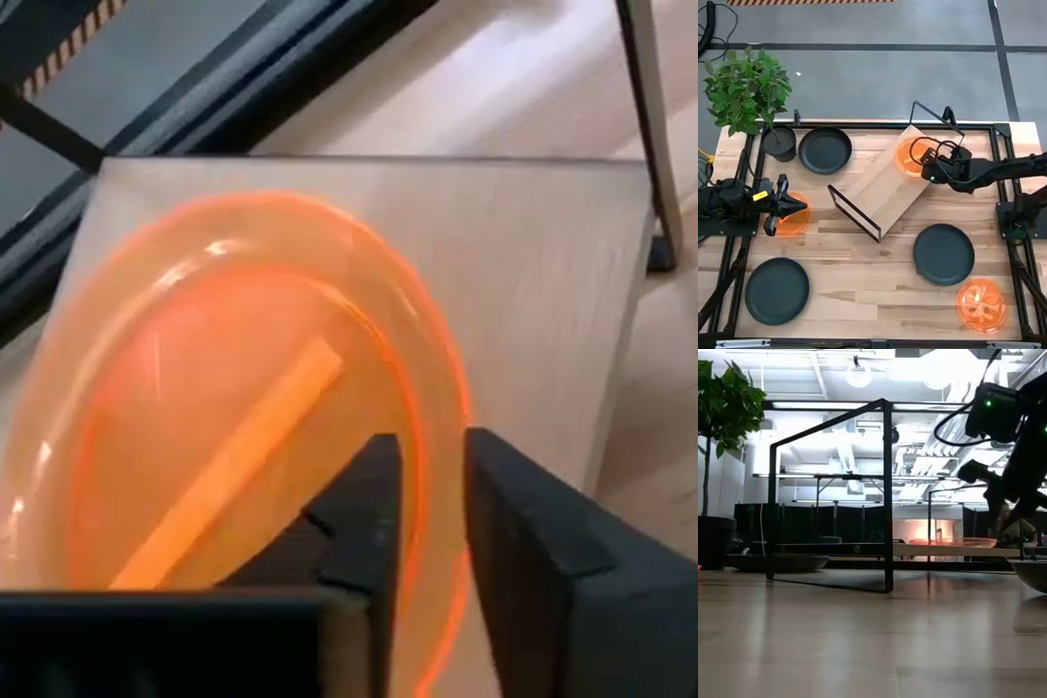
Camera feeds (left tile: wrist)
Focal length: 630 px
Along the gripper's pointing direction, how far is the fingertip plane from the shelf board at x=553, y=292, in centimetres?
3.9 centimetres
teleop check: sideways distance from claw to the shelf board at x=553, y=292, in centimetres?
Right 2.9 centimetres
